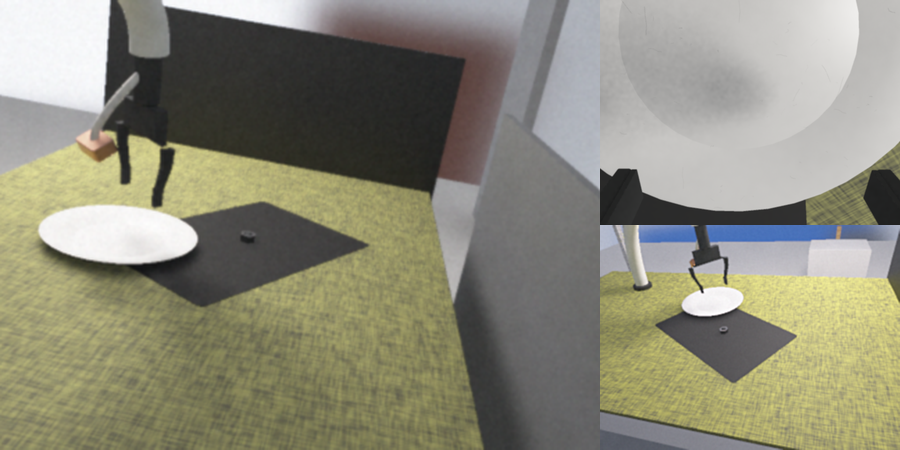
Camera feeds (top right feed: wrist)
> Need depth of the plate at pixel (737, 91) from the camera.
169 mm
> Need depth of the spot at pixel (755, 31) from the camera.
151 mm
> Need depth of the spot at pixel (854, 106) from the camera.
177 mm
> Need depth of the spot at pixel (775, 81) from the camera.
168 mm
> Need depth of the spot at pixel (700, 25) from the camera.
146 mm
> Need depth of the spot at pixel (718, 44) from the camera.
153 mm
